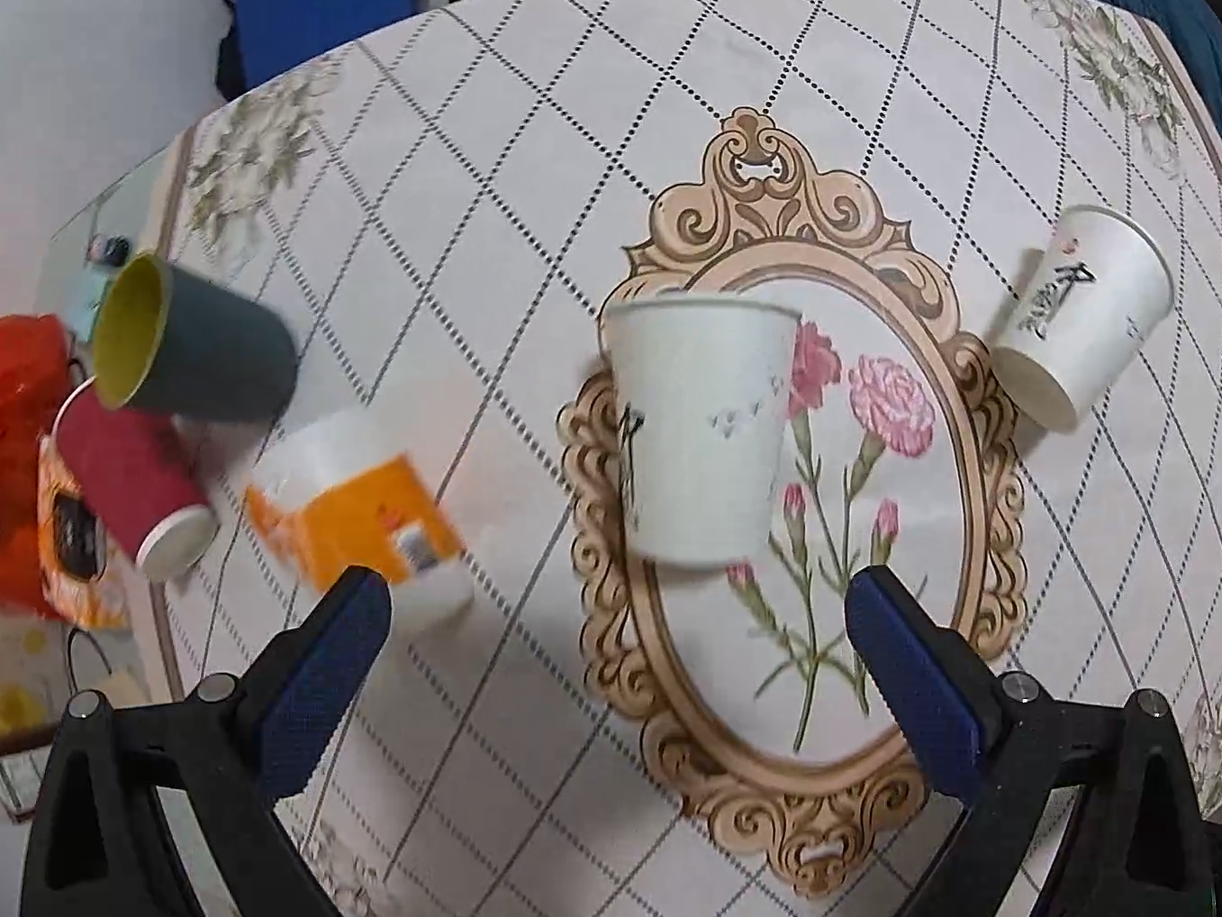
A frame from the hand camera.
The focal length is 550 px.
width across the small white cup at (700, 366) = 2.4 in
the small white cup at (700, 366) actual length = 3.9 in
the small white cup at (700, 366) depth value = 7.6 in
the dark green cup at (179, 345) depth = 7.3 in
